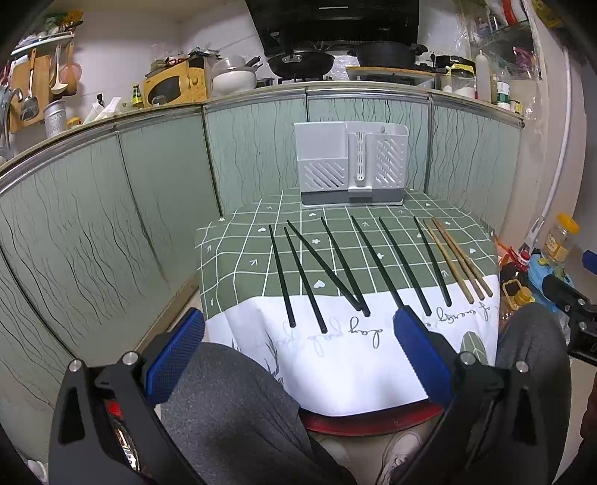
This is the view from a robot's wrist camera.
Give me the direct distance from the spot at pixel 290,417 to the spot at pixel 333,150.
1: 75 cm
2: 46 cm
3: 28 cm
2

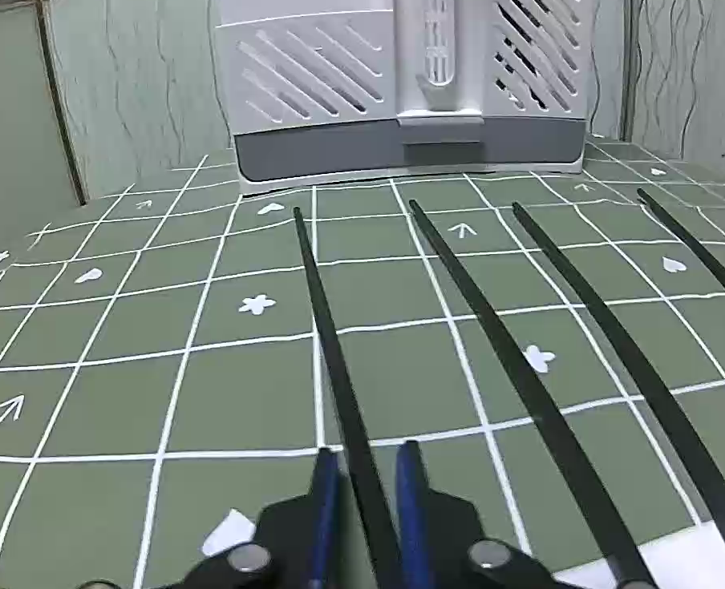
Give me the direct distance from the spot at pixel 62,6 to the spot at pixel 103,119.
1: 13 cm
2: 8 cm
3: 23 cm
3

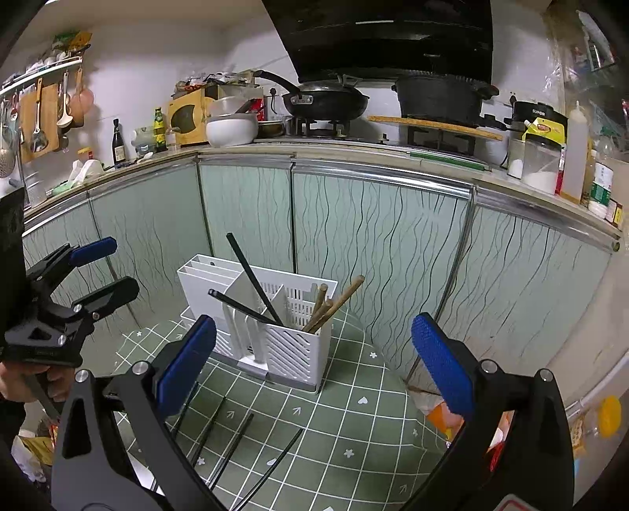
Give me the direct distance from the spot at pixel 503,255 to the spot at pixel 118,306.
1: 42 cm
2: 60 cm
2

